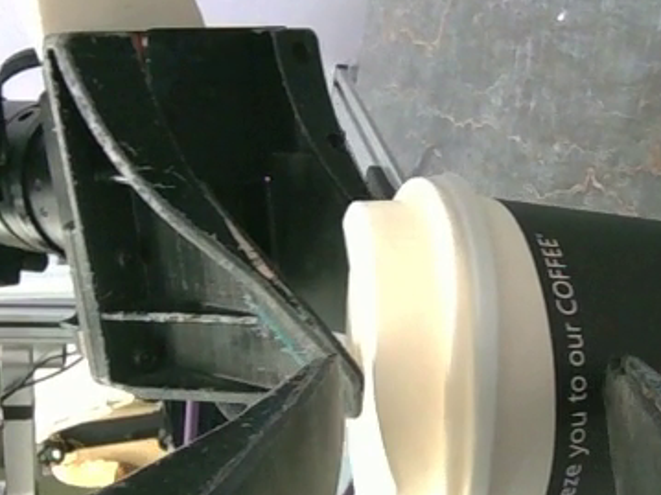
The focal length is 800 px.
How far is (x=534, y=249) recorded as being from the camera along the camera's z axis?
146 mm

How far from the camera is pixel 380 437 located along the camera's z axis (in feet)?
0.482

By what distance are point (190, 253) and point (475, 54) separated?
10.87 inches

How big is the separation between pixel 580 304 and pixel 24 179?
0.205m

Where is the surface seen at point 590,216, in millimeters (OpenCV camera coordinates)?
(56, -7, 165)

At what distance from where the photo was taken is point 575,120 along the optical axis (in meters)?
0.331

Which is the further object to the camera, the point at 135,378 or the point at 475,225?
the point at 135,378

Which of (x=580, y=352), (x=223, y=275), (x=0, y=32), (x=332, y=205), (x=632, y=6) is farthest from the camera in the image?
(x=0, y=32)

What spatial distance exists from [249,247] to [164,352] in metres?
0.053

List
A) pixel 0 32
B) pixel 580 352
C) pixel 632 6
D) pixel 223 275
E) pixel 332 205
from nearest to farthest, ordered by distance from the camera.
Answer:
pixel 580 352, pixel 223 275, pixel 332 205, pixel 632 6, pixel 0 32

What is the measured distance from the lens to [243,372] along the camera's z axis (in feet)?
0.740

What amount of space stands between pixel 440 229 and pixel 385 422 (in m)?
0.037

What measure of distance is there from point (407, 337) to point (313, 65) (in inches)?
6.21

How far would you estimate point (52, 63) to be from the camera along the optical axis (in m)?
0.224

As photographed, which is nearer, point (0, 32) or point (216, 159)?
point (216, 159)

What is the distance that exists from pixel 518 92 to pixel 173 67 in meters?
0.203

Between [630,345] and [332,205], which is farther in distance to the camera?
[332,205]

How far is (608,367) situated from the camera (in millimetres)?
135

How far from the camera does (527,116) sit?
1.242 feet

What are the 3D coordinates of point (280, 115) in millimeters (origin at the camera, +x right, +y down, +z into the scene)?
(-14, -42, 265)

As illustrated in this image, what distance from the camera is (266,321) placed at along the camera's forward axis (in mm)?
209

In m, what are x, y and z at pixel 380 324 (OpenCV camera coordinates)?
(0.009, 0.014, 0.145)

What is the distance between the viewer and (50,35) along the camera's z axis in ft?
0.774
